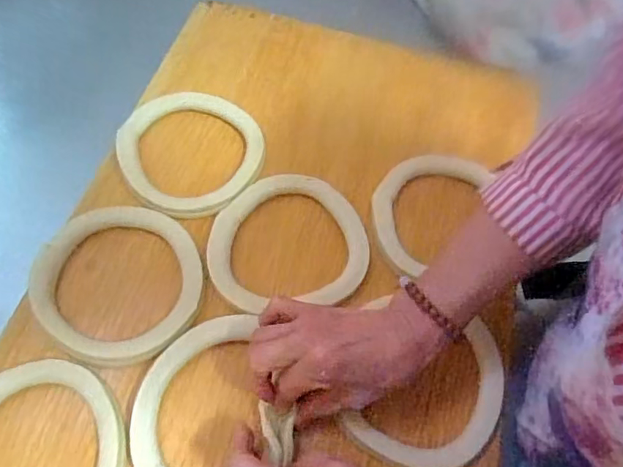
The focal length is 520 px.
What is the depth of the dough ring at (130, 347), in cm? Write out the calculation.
Endpoints: (28, 284), (203, 284)
Actual span ≈ 15.5 cm
Span in pixels = 203 - 28 = 175 px
Distance = focal length × actual span / span in pixels = 520 × 15.5 / 175 = 46.1 cm
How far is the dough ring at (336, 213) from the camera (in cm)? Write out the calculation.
Endpoints: (205, 251), (370, 251)
Actual span ≈ 15.3 cm
Span in pixels = 370 - 205 = 165 px
Distance = focal length × actual span / span in pixels = 520 × 15.3 / 165 = 48.2 cm
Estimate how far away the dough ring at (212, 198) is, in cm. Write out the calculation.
Endpoints: (114, 153), (264, 153)
Actual span ≈ 15.2 cm
Span in pixels = 264 - 114 = 150 px
Distance = focal length × actual span / span in pixels = 520 × 15.2 / 150 = 52.7 cm
